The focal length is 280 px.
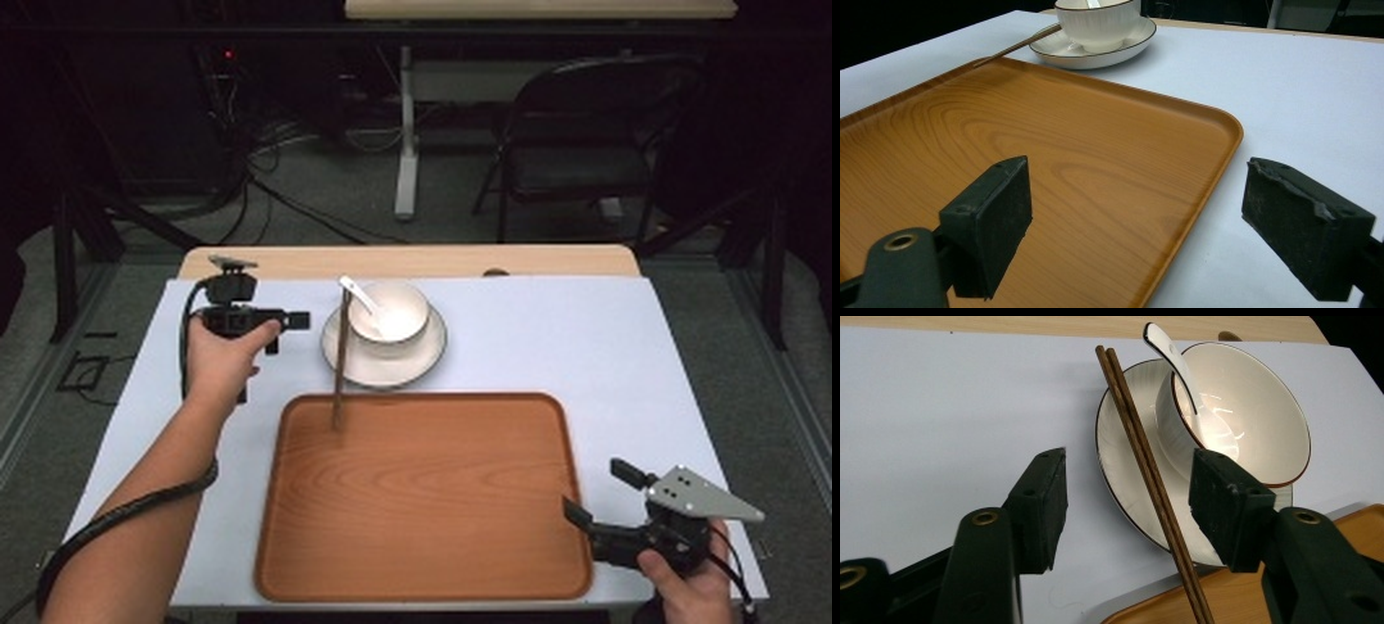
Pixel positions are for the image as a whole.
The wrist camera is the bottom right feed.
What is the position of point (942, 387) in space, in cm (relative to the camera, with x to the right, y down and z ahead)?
(-12.0, -5.9, 19.6)

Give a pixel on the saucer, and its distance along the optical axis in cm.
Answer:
(1123, 477), 21.2 cm

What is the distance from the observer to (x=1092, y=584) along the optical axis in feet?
0.60

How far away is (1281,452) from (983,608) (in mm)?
218

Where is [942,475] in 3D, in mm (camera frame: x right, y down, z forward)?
(-107, 3, 173)

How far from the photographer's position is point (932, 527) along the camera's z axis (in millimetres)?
161

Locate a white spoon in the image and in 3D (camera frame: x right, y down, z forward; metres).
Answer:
(1174,361), at (0.038, -0.066, 0.170)

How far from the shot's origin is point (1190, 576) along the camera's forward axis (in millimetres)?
167

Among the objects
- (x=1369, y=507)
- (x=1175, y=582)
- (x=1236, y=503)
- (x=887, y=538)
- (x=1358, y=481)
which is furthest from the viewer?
(x=1358, y=481)

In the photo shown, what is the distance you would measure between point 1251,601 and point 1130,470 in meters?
0.14

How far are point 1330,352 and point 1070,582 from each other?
515 millimetres

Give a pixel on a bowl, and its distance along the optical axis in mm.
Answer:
(1251, 412), 226 mm

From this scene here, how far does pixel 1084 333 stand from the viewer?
27.5 centimetres

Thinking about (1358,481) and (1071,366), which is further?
(1358,481)

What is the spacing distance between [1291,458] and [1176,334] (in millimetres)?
206

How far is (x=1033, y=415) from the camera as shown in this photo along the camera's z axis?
215 mm

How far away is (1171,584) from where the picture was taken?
20.3cm

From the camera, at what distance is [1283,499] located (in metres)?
0.23

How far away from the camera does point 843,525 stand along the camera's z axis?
14.6 centimetres

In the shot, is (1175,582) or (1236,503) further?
(1175,582)
